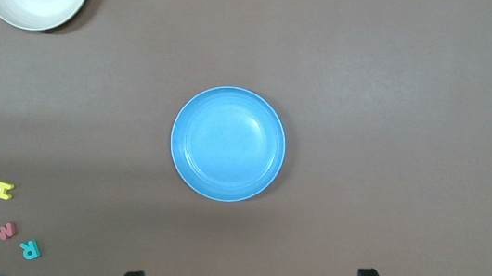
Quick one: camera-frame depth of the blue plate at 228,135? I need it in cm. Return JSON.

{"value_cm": 63.4}

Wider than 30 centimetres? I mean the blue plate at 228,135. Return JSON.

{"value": false}

